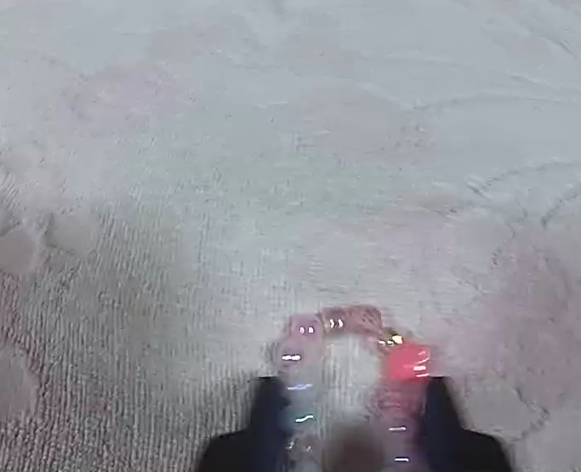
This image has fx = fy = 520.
Operator: Estimate the distance between the camera and the point at (543, 444). (Unit: centimetres)
Robot: 11.3
Operator: Pick the nearer of the point at (54, 267) and the point at (228, 452).
Robot: point at (228, 452)
Operator: Depth-wise, the point at (253, 0) or the point at (19, 59): which comes first?
Robot: point at (19, 59)
